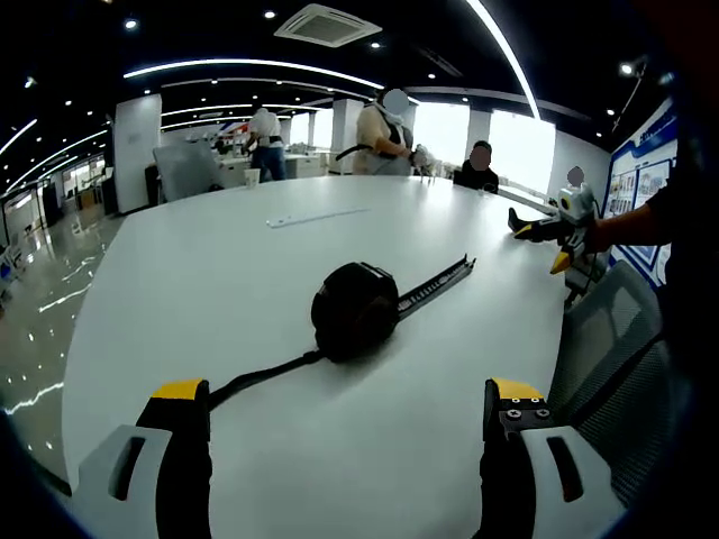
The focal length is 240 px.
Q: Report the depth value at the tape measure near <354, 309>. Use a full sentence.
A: The tape measure near <354, 309> has a depth from the camera of 0.190 m.
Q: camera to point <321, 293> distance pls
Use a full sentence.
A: The depth at point <321, 293> is 0.204 m.
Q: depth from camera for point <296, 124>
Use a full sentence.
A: The distance from the camera to point <296, 124> comes out to 5.502 m.
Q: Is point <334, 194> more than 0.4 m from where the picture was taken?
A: Yes
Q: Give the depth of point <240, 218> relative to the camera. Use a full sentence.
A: Along the camera's viewing axis, point <240, 218> is 0.583 m out.
